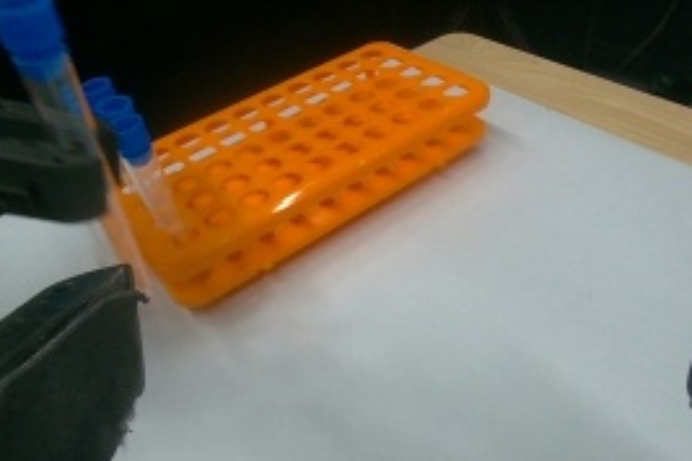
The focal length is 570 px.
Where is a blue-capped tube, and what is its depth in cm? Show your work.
Location: (141, 164)
Opposite edges: (120, 113), (169, 231)
Span in the image = sqrt((169 - 120)**2 + (231 - 113)**2) = 128 px
Physical span ~ 6.3 cm
Distance = focal length * physical span / span in the image = 570 * 6.3 / 128 = 28.1 cm
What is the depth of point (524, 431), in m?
0.25
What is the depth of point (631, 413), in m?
0.24
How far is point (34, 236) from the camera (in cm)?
39.8
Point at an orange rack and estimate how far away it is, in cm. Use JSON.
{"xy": [283, 164], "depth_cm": 33.7}
